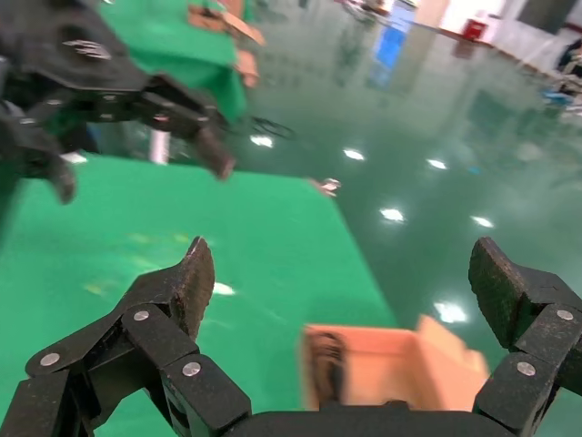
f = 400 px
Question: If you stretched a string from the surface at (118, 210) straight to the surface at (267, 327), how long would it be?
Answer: About 325 mm.

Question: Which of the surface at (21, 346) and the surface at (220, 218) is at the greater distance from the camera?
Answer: The surface at (220, 218).

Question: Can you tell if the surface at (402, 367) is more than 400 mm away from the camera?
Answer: Yes.

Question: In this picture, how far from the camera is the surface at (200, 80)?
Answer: About 1551 mm.

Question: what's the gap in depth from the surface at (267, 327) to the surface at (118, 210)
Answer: About 105 mm.

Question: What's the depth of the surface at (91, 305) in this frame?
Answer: About 529 mm.

